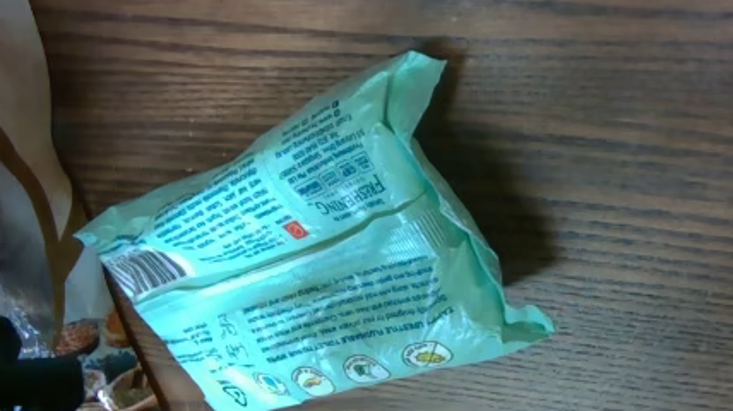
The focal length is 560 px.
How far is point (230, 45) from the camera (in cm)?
14.1
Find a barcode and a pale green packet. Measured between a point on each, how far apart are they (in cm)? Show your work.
Barcode: pixel (143, 268), depth: about 15.9 cm
Pale green packet: pixel (302, 264), depth: about 13.9 cm
Offset in the image plane: about 5.1 cm
Depth offset = 15.9 - 13.9 = 2.0 cm
Total distance = sqrt(offset in the image plane^2 + depth offset^2) = sqrt(5.1^2 + 2.0^2) = 5.5 cm
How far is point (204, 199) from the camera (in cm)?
13.6
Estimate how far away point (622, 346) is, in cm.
15.8
